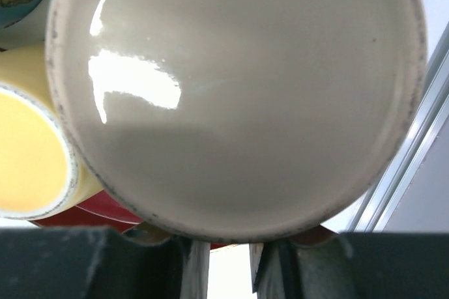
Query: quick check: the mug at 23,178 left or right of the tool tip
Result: left
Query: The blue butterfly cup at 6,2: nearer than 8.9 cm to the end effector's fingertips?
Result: no
